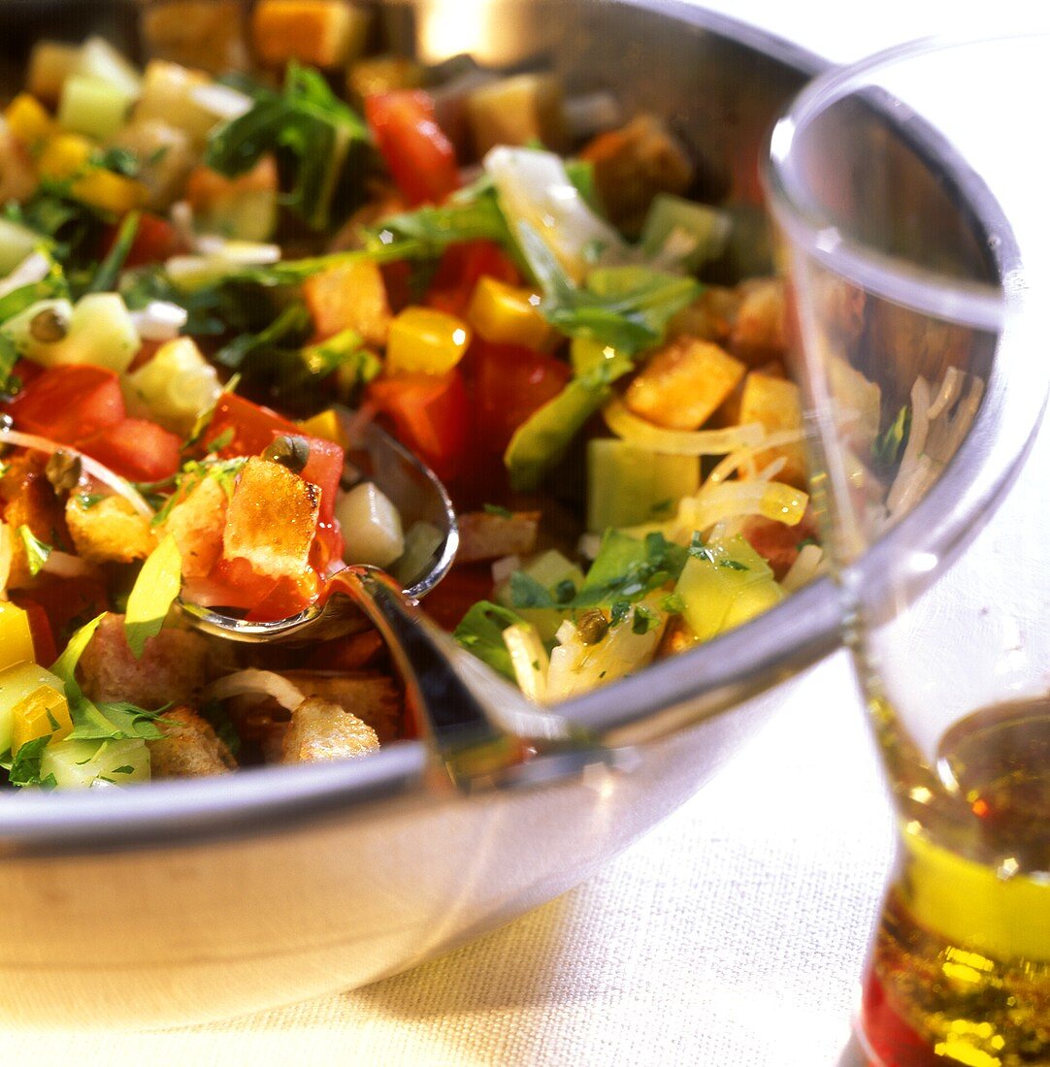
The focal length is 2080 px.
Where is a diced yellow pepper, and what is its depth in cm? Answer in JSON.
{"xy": [509, 316], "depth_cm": 45.9}
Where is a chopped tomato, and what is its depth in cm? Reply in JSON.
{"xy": [68, 404], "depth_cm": 42.9}
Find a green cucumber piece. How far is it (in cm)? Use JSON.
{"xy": [634, 483], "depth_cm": 44.5}
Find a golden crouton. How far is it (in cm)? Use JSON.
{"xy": [154, 668], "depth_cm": 39.4}
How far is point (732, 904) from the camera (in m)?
0.391
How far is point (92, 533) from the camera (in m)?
0.403
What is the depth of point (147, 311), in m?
0.462
